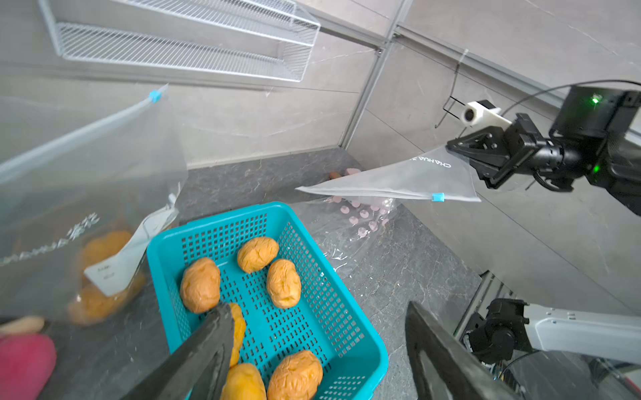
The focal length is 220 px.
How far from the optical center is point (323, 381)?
1.253ft

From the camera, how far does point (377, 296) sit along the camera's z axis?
542mm

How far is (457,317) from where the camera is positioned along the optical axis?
0.58 metres

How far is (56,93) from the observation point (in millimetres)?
412

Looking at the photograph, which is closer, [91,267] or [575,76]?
[91,267]

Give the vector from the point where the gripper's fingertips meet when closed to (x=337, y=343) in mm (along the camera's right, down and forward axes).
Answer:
(31, 213, 318)

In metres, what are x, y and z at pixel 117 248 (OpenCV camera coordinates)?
(-0.259, 0.069, 0.286)

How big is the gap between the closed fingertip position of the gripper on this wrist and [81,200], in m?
0.28

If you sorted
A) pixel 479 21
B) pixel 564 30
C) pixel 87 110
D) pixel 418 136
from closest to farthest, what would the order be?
pixel 87 110, pixel 564 30, pixel 479 21, pixel 418 136

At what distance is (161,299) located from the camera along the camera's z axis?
0.30 meters

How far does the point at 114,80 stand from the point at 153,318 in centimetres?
43.6

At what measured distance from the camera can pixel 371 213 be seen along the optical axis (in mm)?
722

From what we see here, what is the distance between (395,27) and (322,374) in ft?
3.25

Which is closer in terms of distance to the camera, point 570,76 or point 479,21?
point 570,76

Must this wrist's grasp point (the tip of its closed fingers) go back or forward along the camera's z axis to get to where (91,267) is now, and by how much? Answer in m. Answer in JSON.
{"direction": "forward", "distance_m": 0.165}

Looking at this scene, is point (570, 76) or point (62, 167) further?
point (570, 76)

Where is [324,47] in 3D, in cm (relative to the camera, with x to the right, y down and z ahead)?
(1.2, -42.4, 70.6)

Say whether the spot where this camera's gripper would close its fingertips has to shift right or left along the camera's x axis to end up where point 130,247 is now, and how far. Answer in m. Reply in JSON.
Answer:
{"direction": "left", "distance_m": 0.256}

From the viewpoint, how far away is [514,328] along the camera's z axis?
43.2 cm

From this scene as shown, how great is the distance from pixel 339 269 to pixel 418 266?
0.26 metres

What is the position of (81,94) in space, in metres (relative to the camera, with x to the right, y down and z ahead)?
(-0.464, -0.175, 0.434)

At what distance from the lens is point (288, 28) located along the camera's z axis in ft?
1.70

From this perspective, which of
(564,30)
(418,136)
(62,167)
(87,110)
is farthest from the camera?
(418,136)

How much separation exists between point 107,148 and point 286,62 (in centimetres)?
48.3

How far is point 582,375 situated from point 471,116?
28.16 inches

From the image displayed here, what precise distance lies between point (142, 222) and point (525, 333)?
678 millimetres

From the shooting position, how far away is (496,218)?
71.0 centimetres
